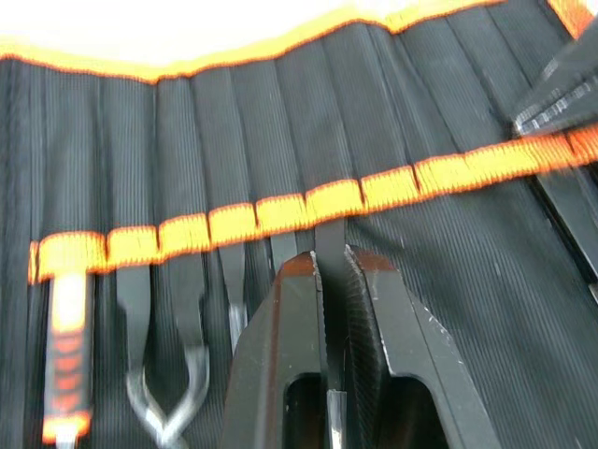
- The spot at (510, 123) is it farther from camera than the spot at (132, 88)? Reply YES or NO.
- NO
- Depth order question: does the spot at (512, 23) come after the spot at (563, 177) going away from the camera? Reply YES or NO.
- YES
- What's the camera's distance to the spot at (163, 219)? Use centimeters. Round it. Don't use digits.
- Eleven centimetres
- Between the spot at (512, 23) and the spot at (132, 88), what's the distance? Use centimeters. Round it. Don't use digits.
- Fourteen centimetres
